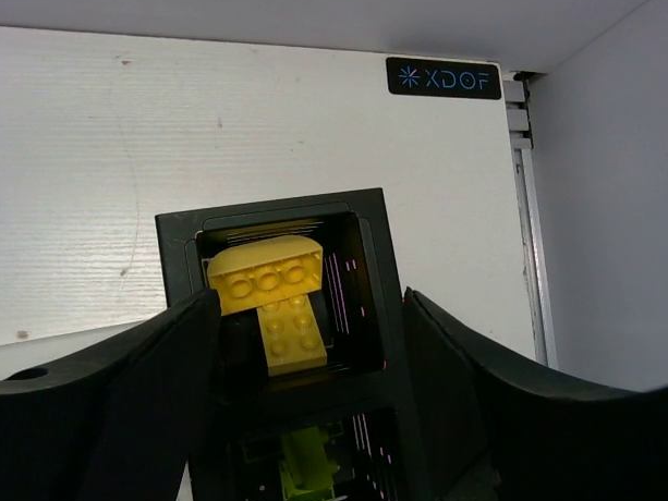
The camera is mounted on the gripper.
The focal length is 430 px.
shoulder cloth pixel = not in view
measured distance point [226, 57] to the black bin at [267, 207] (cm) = 20
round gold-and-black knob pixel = not in this picture
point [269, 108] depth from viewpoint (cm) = 34
